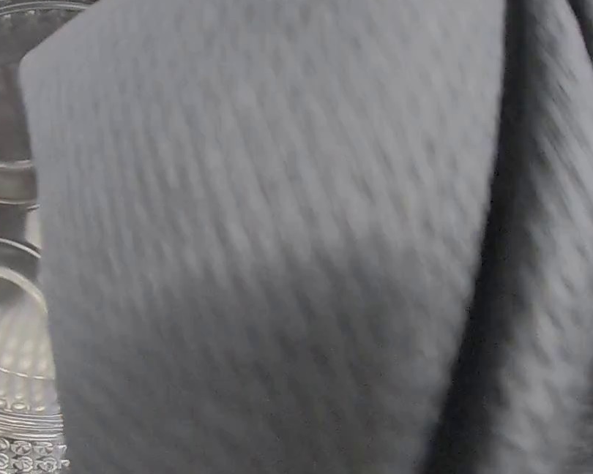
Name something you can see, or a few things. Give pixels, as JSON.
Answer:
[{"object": "cloth", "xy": [332, 287]}]

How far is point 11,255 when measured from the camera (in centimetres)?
32.1

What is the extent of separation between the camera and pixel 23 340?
1.117 feet

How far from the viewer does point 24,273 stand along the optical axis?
1.088 ft

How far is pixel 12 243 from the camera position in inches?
12.59
